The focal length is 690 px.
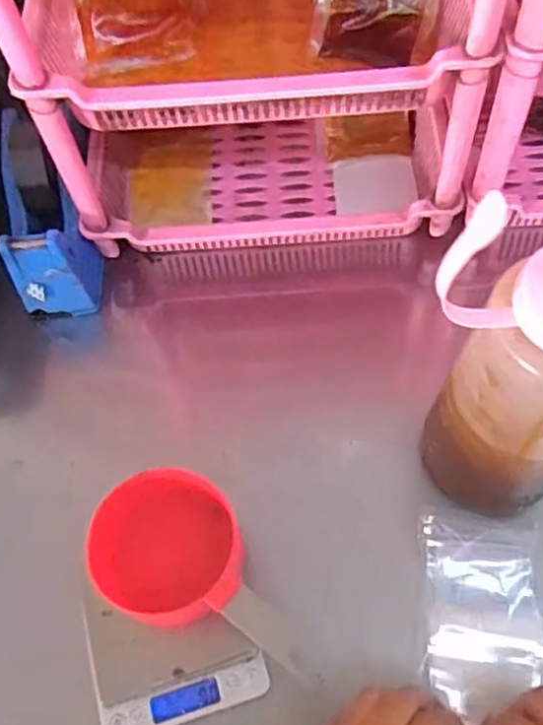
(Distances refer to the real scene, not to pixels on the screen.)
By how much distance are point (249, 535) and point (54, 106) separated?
307 mm

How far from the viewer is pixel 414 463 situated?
1.630 feet

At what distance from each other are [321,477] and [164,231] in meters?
0.239

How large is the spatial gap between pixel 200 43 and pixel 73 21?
8.9 cm

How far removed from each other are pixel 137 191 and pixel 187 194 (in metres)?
0.046

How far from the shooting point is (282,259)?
616 millimetres

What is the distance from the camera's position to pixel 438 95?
46.9cm

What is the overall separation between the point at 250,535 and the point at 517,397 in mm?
216

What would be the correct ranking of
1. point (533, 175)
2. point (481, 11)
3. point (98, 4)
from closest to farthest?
1. point (481, 11)
2. point (98, 4)
3. point (533, 175)

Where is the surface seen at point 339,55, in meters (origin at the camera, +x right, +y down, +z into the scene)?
(0.050, -0.223, 0.506)

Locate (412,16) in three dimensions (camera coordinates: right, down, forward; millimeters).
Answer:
(101, -247, 495)

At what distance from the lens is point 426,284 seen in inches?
24.86

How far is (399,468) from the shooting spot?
495 millimetres

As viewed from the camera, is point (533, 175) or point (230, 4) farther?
point (533, 175)

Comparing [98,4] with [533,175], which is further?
[533,175]

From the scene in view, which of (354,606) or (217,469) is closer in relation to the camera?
(354,606)

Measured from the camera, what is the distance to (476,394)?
374 millimetres

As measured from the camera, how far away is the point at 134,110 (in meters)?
0.468

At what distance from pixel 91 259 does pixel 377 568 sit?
33.1 centimetres

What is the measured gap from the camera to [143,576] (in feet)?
1.394

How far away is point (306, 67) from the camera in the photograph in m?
0.505

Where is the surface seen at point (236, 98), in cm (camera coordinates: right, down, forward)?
(-2.3, -17.6, 46.7)

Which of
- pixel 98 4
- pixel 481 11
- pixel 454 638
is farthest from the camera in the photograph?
pixel 98 4
